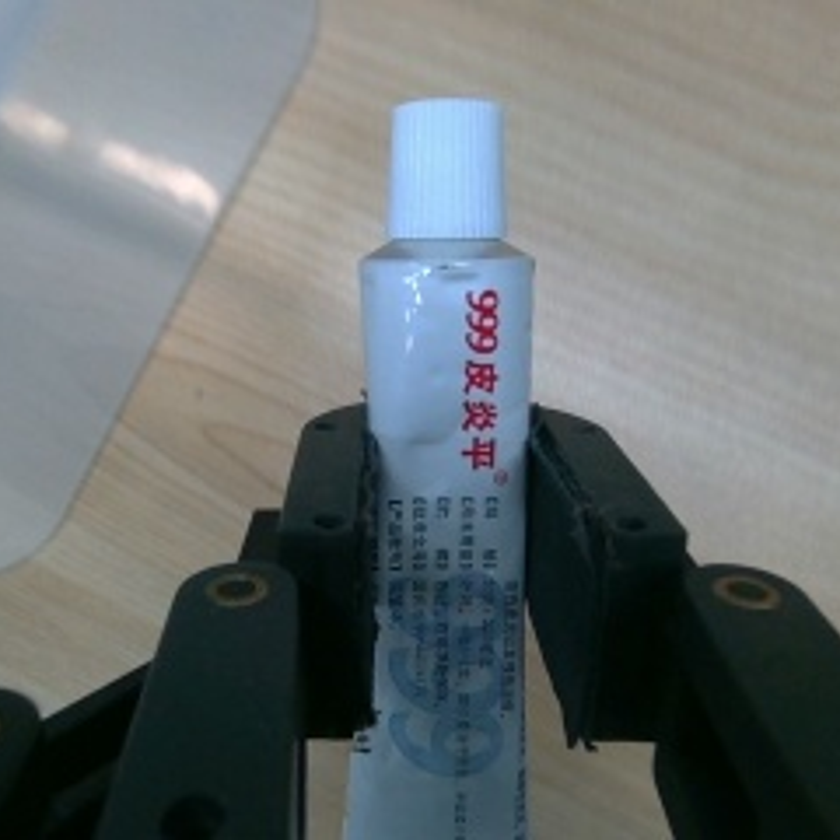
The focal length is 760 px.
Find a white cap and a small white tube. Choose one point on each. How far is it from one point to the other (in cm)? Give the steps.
White cap: pixel (449, 131), depth ≈ 9.2 cm
Small white tube: pixel (449, 295), depth ≈ 8.9 cm
Gap across the image ≈ 2.0 cm
Depth gap = 9.2 - 8.9 = 0.3 cm
Total distance = sqrt(gap across the image^2 + depth gap^2) = sqrt(2.0^2 + 0.3^2) = 2.0 cm
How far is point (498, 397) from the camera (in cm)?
9.2
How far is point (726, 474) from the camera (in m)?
0.169
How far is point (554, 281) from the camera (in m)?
0.175
